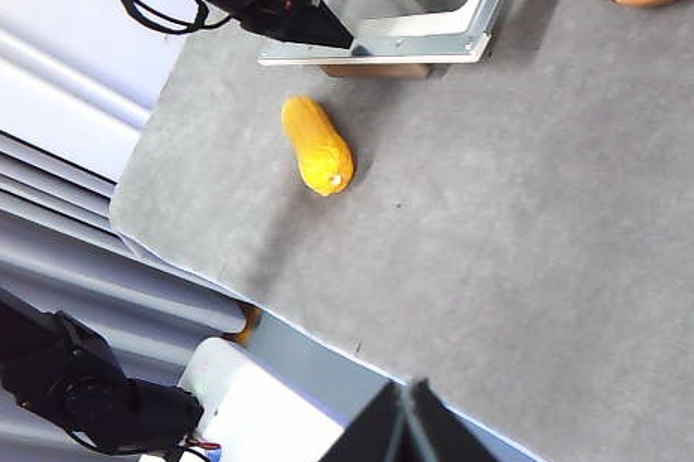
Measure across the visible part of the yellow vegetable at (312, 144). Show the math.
True size ≈ 4.0 cm
Edges: (295, 151), (339, 135)
Size in pixels = √((339 − 295)² + (151 − 135)²) = 47 px
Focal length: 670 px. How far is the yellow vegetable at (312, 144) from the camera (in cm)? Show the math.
Distance from the camera = focal length × true size ÷ size in pixels = 670 × 4.0 ÷ 47 = 57.0 cm
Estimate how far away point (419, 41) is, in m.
0.52
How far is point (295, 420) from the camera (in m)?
0.53
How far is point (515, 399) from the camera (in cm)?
40.9
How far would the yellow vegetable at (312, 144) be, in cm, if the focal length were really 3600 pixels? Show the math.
Distance from the camera = focal length × true size ÷ size in pixels = 3600 × 4.0 ÷ 47 = 306.4 cm
